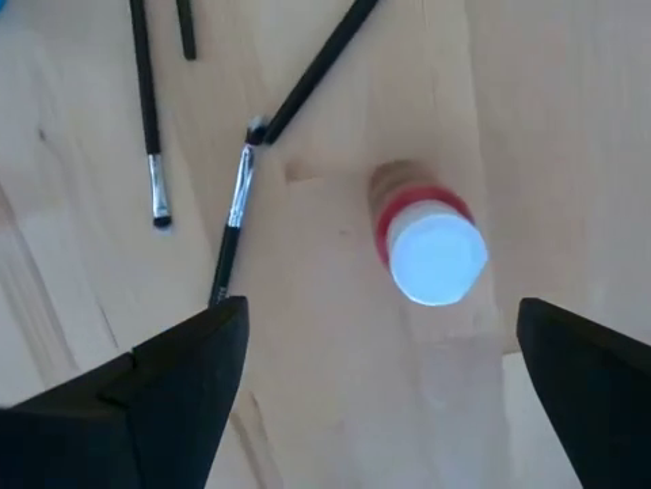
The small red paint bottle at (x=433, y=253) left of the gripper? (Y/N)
N.
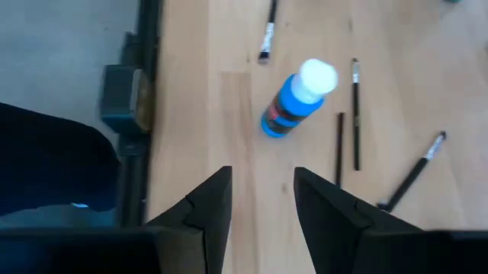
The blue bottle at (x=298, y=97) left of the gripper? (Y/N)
N.
